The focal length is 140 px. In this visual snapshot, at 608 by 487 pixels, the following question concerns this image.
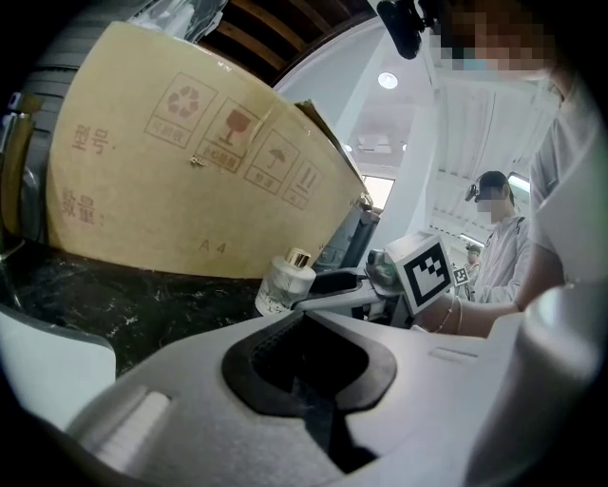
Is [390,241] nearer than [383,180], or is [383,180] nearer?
[390,241]

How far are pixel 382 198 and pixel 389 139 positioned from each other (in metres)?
1.661

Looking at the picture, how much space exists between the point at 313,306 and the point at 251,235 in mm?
136

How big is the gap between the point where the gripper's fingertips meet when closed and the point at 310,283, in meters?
0.076

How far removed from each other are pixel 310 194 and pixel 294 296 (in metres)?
0.159

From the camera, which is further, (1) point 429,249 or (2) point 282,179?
(2) point 282,179

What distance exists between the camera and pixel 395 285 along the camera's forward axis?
0.138 metres

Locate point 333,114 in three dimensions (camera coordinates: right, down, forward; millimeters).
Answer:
(133, -557, 504)

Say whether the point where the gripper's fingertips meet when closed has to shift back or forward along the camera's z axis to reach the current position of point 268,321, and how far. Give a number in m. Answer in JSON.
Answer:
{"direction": "back", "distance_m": 0.026}

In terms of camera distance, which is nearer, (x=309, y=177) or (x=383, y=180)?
(x=309, y=177)

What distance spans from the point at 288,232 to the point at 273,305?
12.4 cm

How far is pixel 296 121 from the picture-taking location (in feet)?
0.502

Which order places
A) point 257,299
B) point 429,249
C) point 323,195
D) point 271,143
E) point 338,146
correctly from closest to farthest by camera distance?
1. point 429,249
2. point 271,143
3. point 257,299
4. point 338,146
5. point 323,195

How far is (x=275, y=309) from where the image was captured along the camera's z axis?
0.176 m

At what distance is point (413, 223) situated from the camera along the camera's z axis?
0.993 m

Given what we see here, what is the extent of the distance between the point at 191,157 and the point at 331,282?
0.243 meters

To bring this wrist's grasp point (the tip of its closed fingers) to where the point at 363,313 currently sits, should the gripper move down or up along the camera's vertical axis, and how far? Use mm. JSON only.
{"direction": "down", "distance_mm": 24}

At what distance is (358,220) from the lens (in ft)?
3.566

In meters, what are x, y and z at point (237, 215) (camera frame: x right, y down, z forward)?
(-0.089, -0.034, 0.180)

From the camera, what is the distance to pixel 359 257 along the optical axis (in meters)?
1.297

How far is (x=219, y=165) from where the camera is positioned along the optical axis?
13.7cm

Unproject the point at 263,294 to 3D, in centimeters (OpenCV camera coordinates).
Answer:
(-5.4, 7.2, 18.2)

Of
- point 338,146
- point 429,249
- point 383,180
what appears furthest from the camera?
point 383,180

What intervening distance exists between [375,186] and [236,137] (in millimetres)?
4822

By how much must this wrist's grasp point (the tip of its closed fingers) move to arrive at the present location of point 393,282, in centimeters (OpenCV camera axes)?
(9.3, -0.7, 3.2)

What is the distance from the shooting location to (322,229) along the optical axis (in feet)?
1.005

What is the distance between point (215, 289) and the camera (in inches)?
7.25
